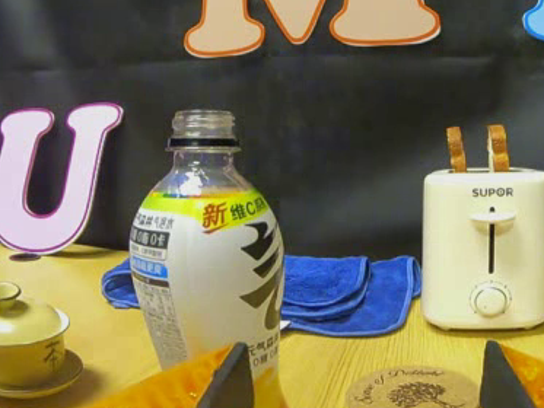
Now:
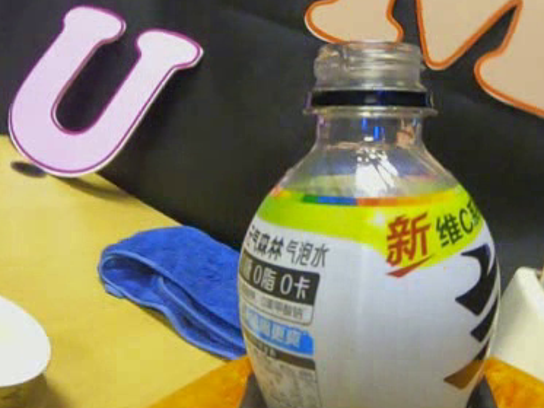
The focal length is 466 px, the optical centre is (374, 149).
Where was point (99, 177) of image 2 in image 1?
[81, 244]
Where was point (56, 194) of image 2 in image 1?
[53, 267]
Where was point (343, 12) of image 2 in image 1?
[212, 31]
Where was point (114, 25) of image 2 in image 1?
[43, 117]
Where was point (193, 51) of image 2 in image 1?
[114, 112]
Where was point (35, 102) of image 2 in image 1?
[7, 204]
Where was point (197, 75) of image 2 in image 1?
[124, 129]
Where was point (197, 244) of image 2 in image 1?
hidden
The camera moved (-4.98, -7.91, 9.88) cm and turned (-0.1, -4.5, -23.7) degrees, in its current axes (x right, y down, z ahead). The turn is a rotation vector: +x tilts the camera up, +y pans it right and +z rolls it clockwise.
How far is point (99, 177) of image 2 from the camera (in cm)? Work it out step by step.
Same point in image 1: (81, 244)
Lens distortion: too large to triangulate
Estimated depth ≈ 69.3 cm
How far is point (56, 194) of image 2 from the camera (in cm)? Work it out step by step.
Same point in image 1: (53, 267)
Lens distortion: too large to triangulate
Estimated depth ≈ 56.0 cm
